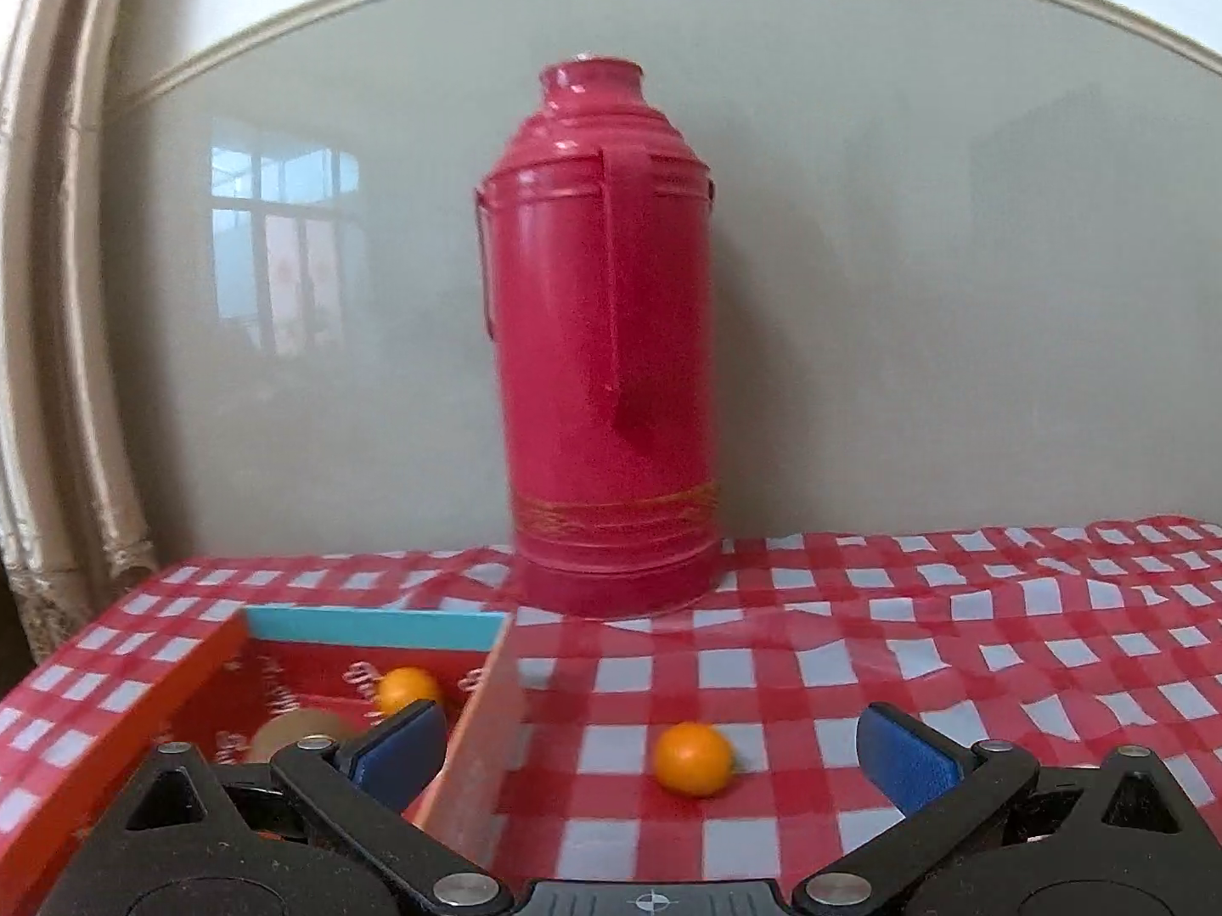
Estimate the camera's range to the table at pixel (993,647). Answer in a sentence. The camera is 33.9 centimetres from the table at pixel (993,647).
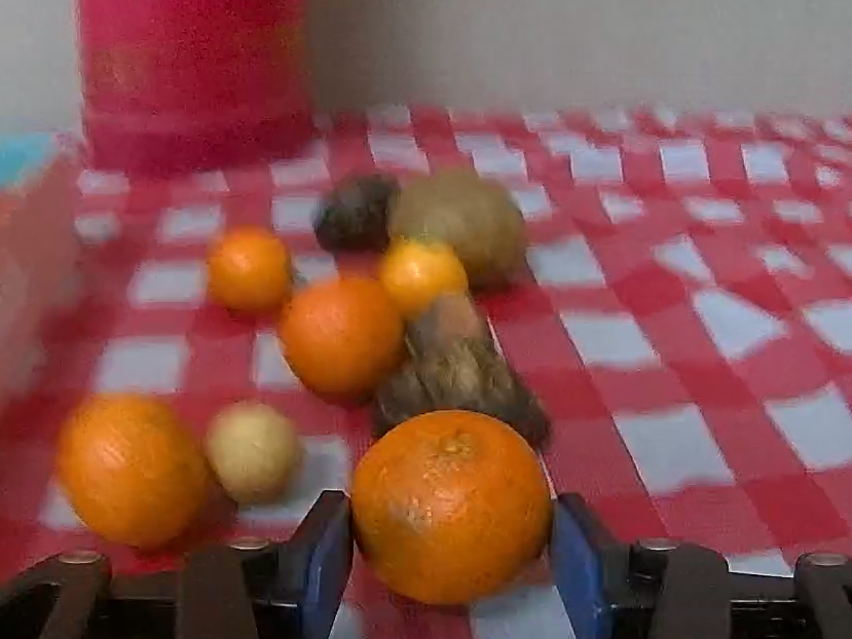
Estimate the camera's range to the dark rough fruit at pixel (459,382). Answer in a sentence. The camera is 20.6 centimetres from the dark rough fruit at pixel (459,382).
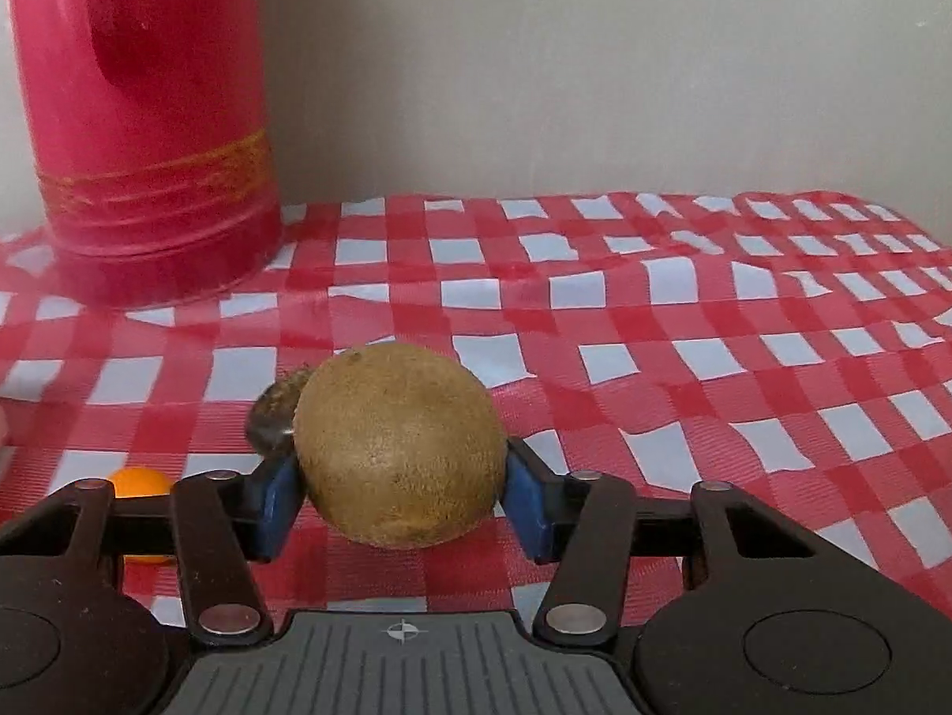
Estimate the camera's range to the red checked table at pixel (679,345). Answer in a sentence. The camera is 26.7 centimetres from the red checked table at pixel (679,345).
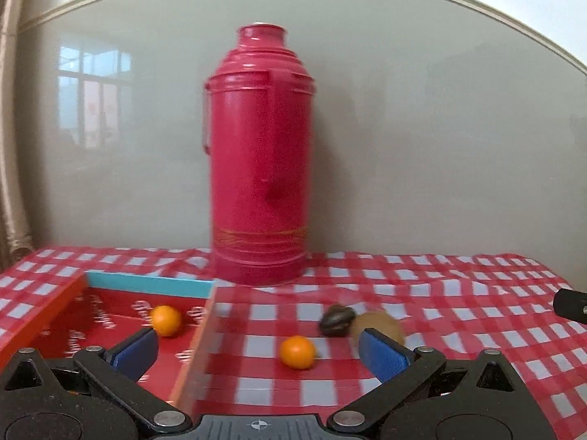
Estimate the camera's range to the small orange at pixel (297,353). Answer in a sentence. The camera is 26.7 centimetres from the small orange at pixel (297,353).
